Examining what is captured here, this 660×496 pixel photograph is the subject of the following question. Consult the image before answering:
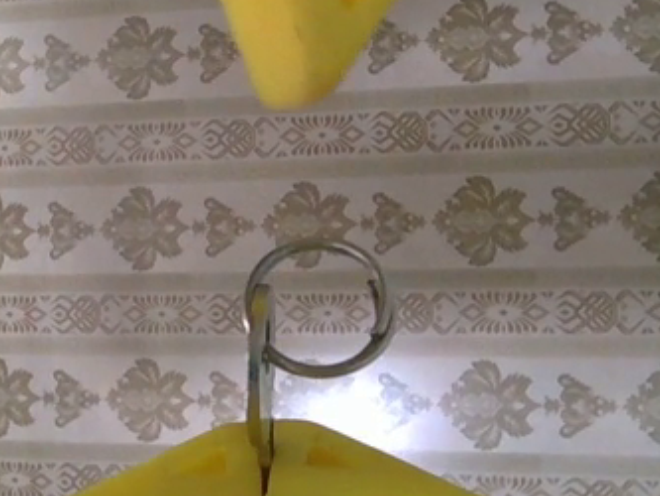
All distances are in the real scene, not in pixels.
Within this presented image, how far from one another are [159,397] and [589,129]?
399 millimetres

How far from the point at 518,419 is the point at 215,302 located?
251 mm

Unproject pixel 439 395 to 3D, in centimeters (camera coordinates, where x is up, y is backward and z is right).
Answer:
(-11.3, -62.3, 8.3)

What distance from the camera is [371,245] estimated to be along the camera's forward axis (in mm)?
617

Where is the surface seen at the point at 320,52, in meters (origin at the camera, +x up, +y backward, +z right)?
(0.019, -0.075, -0.001)

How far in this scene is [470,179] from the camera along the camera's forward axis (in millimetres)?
607

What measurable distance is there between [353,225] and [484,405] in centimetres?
17.1

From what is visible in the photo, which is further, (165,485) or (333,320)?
(333,320)

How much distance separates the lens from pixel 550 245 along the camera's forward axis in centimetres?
60.7

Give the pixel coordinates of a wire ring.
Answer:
[387, 306]

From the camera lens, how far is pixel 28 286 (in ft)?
2.09

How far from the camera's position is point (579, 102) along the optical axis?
1.958ft

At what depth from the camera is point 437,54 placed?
601 mm

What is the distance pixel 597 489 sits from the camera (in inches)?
24.41

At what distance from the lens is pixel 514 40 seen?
596 mm

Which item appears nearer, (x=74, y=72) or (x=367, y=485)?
(x=367, y=485)

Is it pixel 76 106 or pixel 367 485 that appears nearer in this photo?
pixel 367 485

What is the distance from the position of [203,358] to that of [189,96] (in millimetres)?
214
